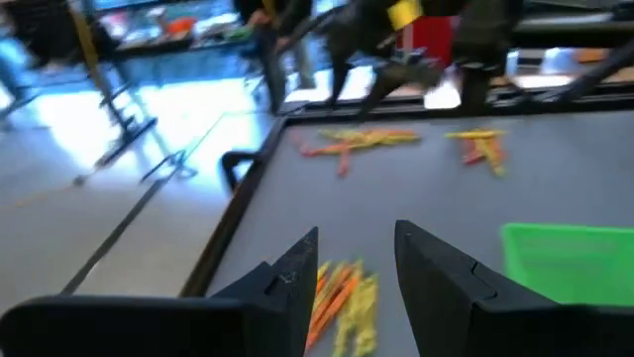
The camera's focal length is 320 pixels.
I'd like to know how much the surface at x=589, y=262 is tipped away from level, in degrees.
approx. 78 deg
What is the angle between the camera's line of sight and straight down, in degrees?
approx. 52 deg
